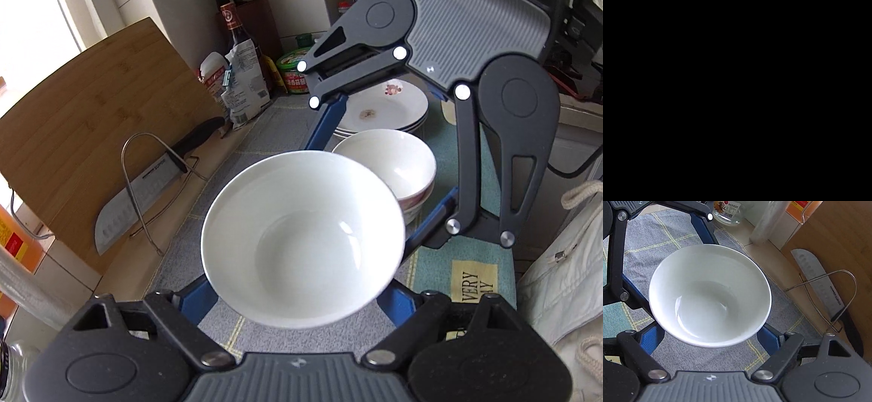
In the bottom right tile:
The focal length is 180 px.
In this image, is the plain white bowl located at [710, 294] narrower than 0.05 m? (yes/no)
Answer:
no
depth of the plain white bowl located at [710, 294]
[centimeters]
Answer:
17.2 cm
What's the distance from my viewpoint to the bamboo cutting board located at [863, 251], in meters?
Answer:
0.265 m
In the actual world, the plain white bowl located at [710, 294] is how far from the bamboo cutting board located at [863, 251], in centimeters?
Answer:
33.2 cm
